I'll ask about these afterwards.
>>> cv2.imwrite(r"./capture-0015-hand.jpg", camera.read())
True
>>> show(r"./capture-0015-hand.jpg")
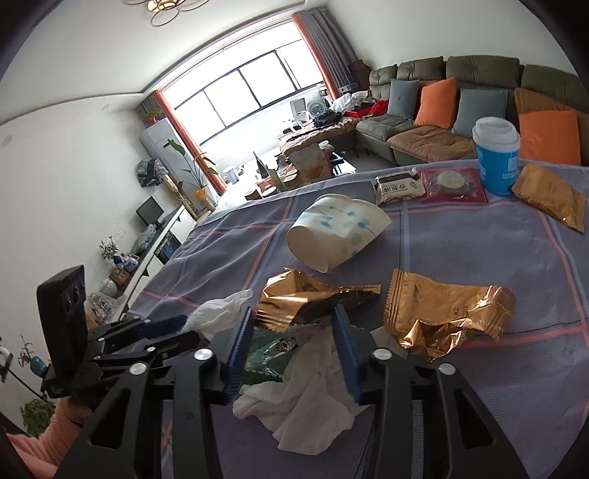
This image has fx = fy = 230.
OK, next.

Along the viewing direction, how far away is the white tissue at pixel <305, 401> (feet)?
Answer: 0.4
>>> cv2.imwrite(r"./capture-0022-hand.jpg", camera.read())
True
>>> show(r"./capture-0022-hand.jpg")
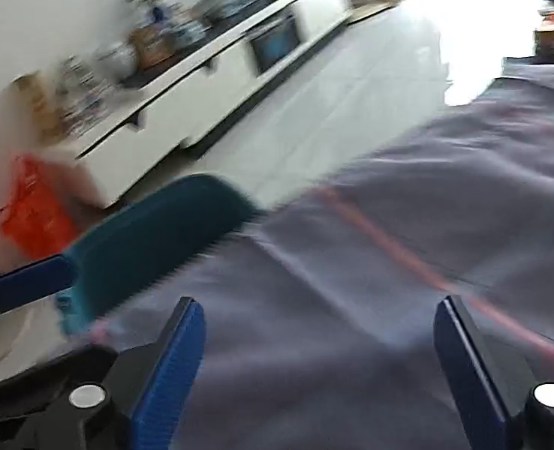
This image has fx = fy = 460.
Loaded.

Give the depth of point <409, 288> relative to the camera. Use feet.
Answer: 0.7
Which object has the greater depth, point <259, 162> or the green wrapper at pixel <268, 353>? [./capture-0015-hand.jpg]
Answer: point <259, 162>
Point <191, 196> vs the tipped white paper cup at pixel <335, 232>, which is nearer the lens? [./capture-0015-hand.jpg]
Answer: tipped white paper cup at pixel <335, 232>
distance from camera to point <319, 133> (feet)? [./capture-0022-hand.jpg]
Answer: 6.0
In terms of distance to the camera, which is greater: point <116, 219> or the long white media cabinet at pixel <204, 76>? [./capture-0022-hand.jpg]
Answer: long white media cabinet at pixel <204, 76>
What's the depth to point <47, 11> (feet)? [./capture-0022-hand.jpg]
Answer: 5.1
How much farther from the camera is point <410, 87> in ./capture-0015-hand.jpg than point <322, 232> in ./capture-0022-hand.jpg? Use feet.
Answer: 3.4
